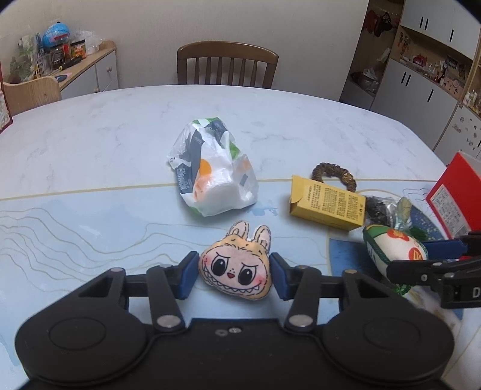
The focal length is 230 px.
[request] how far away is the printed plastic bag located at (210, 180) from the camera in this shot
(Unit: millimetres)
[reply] 176 millimetres
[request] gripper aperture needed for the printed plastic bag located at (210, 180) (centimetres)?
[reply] 7 centimetres
